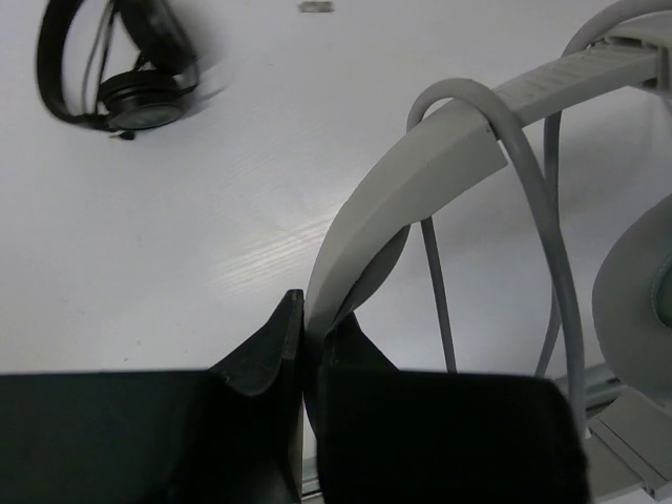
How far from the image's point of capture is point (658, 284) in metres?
0.177

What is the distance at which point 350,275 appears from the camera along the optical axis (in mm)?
98

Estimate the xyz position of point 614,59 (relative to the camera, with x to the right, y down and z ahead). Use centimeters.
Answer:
(5.6, -3.9, 8.2)

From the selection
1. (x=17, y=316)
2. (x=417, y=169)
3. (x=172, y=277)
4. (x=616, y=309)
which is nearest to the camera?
(x=417, y=169)

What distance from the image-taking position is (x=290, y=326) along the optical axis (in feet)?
0.349

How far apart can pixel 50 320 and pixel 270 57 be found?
36.5 cm

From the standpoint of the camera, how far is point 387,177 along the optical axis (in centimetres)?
9.4

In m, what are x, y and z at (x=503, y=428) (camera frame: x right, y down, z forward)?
(0.013, 0.013, 0.031)

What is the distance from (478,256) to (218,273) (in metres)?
0.245

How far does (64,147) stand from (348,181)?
30.1 cm

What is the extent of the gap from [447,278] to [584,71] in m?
0.295

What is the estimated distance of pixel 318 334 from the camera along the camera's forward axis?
0.337 ft

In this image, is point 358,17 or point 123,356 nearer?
point 358,17

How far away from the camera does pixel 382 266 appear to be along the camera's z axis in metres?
0.103

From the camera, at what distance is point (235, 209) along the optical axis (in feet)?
1.302

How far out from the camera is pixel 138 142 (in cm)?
40.9

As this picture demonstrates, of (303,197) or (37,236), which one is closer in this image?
(303,197)

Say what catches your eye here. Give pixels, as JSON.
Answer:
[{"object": "thin grey cable", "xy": [538, 200]}]
